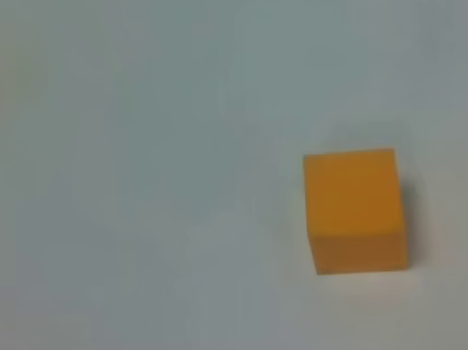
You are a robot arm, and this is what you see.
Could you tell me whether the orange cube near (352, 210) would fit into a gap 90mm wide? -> Yes.
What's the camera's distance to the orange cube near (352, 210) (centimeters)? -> 35.3cm.
